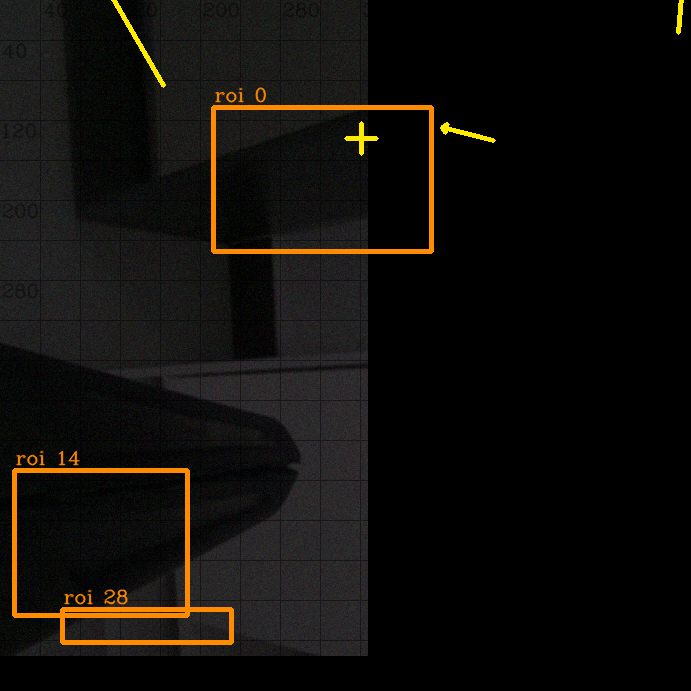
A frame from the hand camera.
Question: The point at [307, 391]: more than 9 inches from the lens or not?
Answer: yep

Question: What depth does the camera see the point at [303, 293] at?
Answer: 34.2 inches

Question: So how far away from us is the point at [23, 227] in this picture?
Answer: 29.5 inches

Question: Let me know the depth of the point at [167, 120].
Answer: 26.2 inches

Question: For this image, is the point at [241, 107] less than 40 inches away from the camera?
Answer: yep

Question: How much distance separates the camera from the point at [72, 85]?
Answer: 30.5 inches

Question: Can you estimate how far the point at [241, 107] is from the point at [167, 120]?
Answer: 3.7 inches

